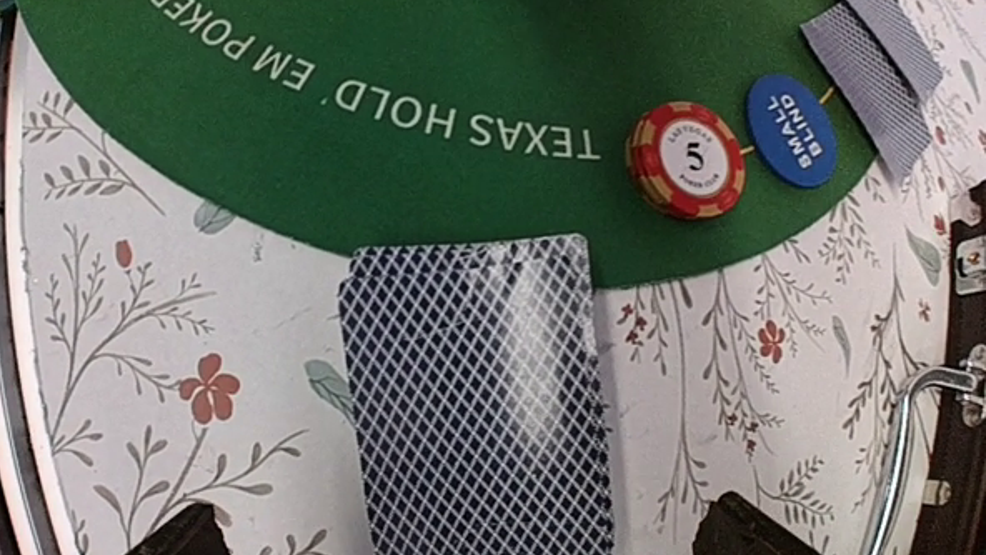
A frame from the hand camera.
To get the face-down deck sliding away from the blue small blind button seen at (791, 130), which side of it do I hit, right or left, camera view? right
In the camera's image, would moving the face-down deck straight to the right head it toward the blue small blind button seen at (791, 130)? yes
